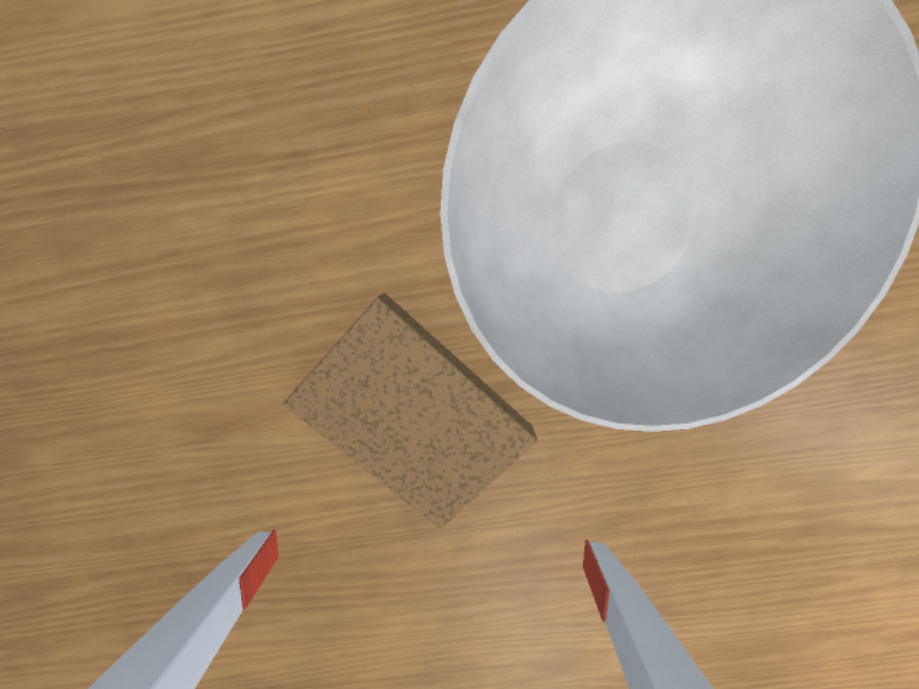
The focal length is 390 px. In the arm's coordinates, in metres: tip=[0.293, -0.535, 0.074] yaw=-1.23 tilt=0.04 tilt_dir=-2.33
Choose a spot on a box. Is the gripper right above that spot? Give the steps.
Box: pixel (411, 412)
Spot straight below the gripper: (443, 421)
Gap right in the picture: about -0.018 m
Gap up in the picture: about 0.005 m
Picture right, in the arm's axes = (cos(yaw), sin(yaw)) = (cos(-1.23), sin(-1.23)) = (0.334, -0.942)
Picture up, in the arm's axes = (-sin(yaw), cos(yaw)) = (0.942, 0.334)
Move = gap right * picture right + gap up * picture up = -0.018 * (0.334, -0.942) + 0.005 * (0.942, 0.334) = (-0.001, 0.019) m
Target = tip + move = (0.293, -0.535) + (-0.001, 0.019) = (0.292, -0.516) m
Length of the move = sqrt((-0.001)^2 + 0.019^2) = 0.019 m
Lined up (within 0.02 m)? 0.019 < 0.02, so yes
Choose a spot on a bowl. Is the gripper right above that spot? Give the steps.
Bowl: pixel (681, 198)
Spot straight below the gripper: (443, 421)
Gap right in the picture: about 0.130 m
Gap up in the picture: about 0.127 m
Picture right, in the arm's axes = (cos(yaw), sin(yaw)) = (cos(-1.23), sin(-1.23)) = (0.334, -0.942)
Picture up, in the arm's axes = (-sin(yaw), cos(yaw)) = (0.942, 0.334)
Move = gap right * picture right + gap up * picture up = 0.130 * (0.334, -0.942) + 0.127 * (0.942, 0.334) = (0.163, -0.080) m
Target = tip + move = (0.293, -0.535) + (0.163, -0.080) = (0.456, -0.615) m
Length of the move = sqrt(0.163^2 + (-0.080)^2) = 0.182 m
Lined up (within 0.02 m)? 0.182 >= 0.02, so no
